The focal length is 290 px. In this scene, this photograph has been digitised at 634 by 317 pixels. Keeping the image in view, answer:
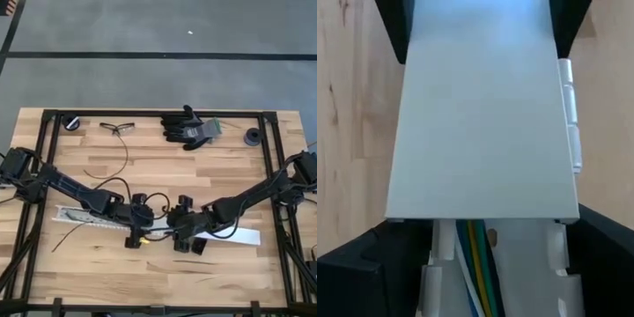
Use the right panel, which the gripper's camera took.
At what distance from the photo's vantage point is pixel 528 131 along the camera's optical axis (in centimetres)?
8.3

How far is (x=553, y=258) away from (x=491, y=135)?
41mm

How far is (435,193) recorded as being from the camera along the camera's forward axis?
0.252ft

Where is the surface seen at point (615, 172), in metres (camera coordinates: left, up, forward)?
(-0.063, -0.006, 0.130)

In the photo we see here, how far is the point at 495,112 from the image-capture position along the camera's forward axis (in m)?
0.09

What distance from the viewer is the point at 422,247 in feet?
0.24

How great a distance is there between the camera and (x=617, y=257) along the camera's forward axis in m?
0.07

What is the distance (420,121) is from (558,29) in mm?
58

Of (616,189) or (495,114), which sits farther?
(616,189)

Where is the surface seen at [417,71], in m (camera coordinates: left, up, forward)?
(0.019, 0.028, 0.093)

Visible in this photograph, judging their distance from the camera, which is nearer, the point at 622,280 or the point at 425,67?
the point at 622,280

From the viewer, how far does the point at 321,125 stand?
0.14m

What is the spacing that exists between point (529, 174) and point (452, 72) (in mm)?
41

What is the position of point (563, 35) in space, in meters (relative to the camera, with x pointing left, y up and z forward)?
(-0.030, 0.043, 0.100)

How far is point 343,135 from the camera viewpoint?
13.5cm

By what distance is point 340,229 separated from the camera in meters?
0.12

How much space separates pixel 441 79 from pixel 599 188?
8.5 centimetres

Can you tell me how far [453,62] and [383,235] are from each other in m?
0.06

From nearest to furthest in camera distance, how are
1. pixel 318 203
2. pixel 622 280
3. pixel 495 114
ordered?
1. pixel 622 280
2. pixel 495 114
3. pixel 318 203

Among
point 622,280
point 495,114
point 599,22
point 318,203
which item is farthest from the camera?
point 599,22

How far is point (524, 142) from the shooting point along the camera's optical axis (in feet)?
0.27

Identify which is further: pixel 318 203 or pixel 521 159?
pixel 318 203

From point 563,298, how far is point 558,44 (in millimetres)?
83
